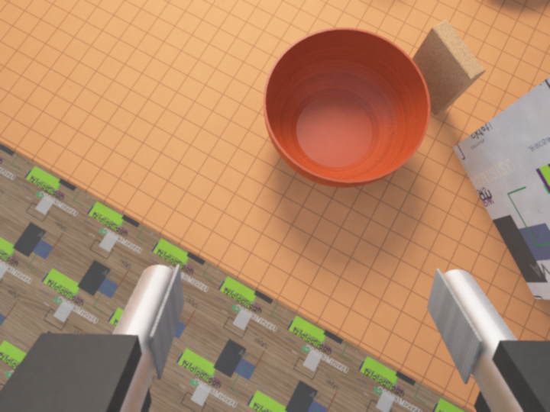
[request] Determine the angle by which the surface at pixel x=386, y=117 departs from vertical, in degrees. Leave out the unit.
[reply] 43
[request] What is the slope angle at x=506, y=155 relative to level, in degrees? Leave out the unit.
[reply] 90
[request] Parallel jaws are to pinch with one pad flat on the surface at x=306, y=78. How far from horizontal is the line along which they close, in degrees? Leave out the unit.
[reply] 38
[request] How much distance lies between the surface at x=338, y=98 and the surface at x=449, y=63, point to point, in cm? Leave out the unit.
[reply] 9
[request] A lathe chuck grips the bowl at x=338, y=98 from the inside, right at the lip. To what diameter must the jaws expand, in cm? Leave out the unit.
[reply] 11
